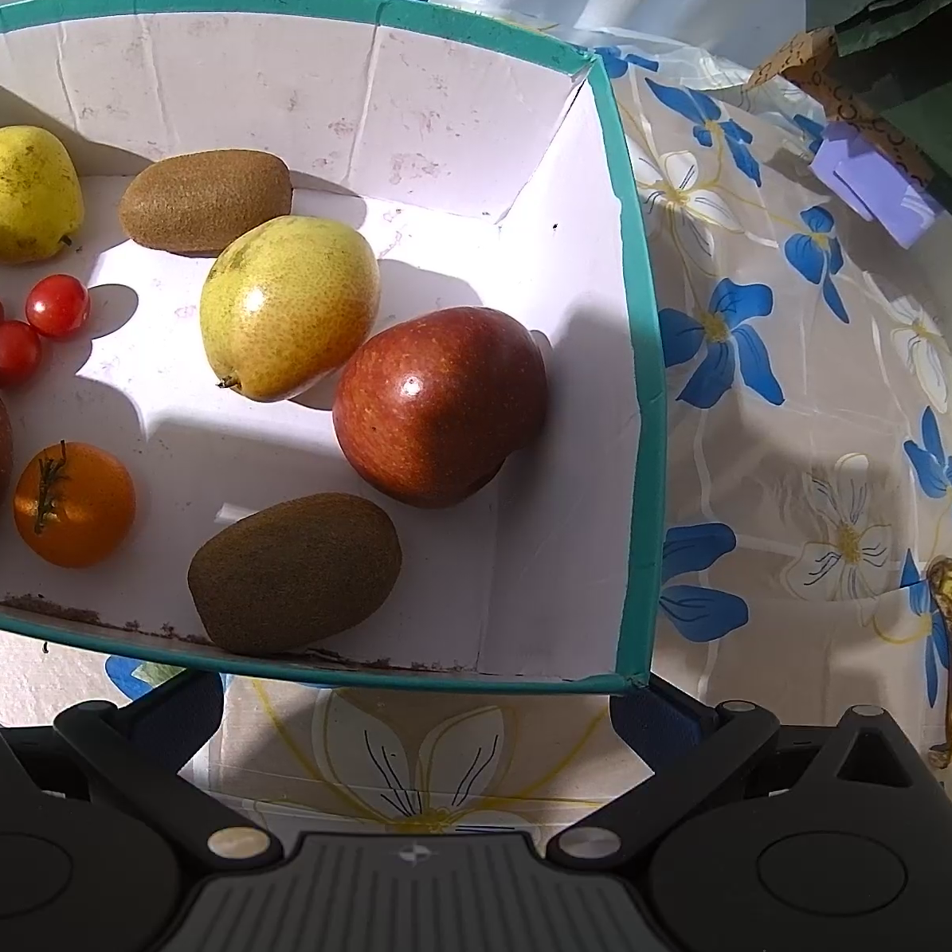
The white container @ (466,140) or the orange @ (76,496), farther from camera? the white container
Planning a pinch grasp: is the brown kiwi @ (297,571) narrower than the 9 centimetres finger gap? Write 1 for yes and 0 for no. 1
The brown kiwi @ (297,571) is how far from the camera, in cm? ~17.0 centimetres
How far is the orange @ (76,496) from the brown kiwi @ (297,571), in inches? ~2.9 inches
